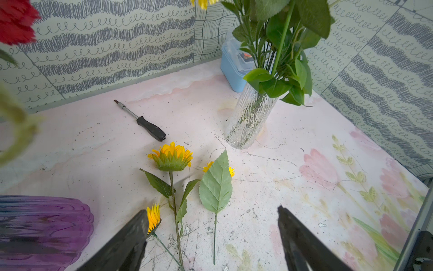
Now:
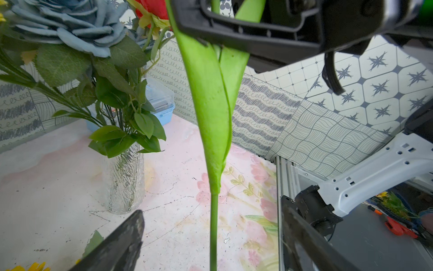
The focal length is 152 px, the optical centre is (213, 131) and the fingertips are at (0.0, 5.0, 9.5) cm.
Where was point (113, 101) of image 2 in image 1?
[278, 40]
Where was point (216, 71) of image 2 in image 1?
out of view
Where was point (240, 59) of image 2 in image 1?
out of view
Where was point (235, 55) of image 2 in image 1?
out of view
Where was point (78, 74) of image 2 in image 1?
[282, 6]
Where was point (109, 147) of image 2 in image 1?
[265, 87]
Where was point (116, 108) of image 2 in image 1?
[274, 49]
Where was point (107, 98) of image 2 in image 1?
[274, 36]
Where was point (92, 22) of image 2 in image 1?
out of view
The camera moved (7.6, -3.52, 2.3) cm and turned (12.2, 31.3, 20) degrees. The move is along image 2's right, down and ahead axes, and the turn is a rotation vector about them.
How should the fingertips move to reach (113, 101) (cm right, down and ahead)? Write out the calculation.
In image 1: (278, 40)
Lens distortion: small
With the camera's turn undone = (278, 40) rotated by (-12.2, -31.3, -20) degrees = (165, 80)
Disparity in x = 165 - 113 = 52 px
Pixels from centre = 165 - 213 = -48 px
Depth = (focal length · move right - pixels from centre · move ahead) / disparity = (152 · 7.6 - (-48) · 2.3) / 52 = (1155.2 - (-110.4)) / 52 = 1265.6 / 52 = 24.3 cm
Right of the camera ≈ -15.9 cm
Down from the camera ≈ -4.6 cm
Offset = (right, down, depth) - fingertips = (-15.9, -4.6, 24.3) - (0.0, 5.0, 9.5) = (-15.9, -9.6, 14.8) cm
Would closing now pinch that exact spot? no
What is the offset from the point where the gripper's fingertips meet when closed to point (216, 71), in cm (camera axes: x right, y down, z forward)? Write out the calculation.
In image 1: out of view, so can't triangulate
Depth ≈ 7.6 cm
Right of the camera ≈ 0.1 cm
Down from the camera ≈ -2.8 cm
Offset = (right, down, depth) - fingertips = (0.1, -2.8, 7.6) - (0.0, 5.0, 9.5) = (0.1, -7.8, -1.9) cm
Would closing now pinch that exact spot? no
